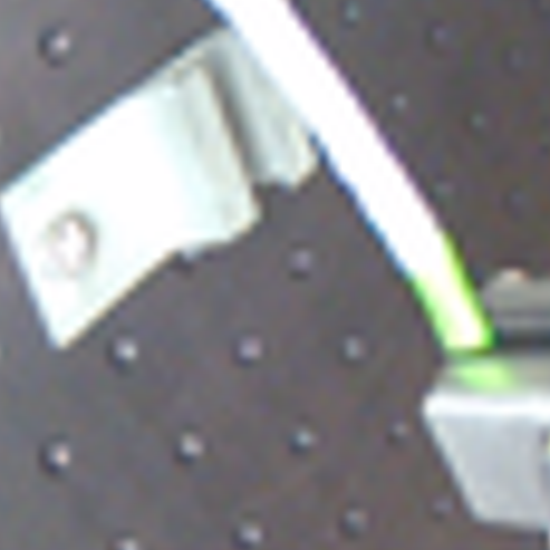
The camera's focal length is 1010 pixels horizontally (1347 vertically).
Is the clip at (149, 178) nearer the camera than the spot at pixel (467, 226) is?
yes
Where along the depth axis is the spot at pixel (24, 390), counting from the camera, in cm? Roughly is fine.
It's about 21 cm away.
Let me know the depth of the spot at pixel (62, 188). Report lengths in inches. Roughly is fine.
9 in, roughly.
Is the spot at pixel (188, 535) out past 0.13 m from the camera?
yes
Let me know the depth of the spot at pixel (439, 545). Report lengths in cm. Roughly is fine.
That's 29 cm.
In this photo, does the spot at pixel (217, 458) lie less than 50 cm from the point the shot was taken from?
yes
